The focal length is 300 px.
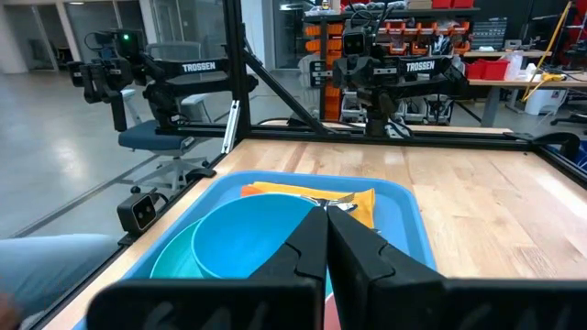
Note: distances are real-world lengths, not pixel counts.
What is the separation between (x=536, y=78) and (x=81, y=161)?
379.8 cm

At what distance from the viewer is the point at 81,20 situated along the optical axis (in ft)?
16.095

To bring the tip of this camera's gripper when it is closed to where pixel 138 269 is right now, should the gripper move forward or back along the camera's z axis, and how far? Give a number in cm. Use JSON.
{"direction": "forward", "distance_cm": 23.8}

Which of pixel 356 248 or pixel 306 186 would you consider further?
pixel 306 186

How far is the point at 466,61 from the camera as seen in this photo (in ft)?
7.785

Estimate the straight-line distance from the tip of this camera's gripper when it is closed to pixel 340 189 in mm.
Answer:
446

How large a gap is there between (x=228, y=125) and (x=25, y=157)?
10.885ft

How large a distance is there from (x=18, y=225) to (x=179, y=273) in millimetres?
2263

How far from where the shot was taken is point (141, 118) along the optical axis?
2.371m

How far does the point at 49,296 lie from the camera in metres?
0.604

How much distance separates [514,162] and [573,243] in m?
0.282

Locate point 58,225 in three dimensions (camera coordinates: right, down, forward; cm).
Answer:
(-151.6, 38.2, 187.6)

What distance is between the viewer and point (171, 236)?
0.410 meters

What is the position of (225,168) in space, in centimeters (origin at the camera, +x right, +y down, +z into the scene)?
(-15.5, 0.4, 65.9)

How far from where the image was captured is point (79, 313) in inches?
12.50

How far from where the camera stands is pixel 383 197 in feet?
1.714

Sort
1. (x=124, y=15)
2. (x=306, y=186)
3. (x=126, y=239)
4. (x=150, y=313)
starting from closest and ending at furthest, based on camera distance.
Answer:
(x=150, y=313) → (x=126, y=239) → (x=306, y=186) → (x=124, y=15)

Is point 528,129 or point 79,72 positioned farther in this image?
point 528,129

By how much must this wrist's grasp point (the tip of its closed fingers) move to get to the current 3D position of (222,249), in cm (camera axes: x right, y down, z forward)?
(-9.5, 7.9, 23.5)

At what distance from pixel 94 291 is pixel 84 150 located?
3388 mm

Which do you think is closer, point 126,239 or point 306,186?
point 126,239

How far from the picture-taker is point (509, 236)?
0.416 m

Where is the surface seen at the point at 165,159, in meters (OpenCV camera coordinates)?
(-1.217, -0.070, 2.780)

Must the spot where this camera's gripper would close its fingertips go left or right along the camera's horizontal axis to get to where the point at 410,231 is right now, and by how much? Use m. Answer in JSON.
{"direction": "right", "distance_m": 0.152}

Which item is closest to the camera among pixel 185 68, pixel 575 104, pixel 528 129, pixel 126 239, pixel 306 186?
pixel 126 239

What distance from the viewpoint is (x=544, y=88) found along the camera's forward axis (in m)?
1.956

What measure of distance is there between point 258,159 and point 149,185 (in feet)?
6.358
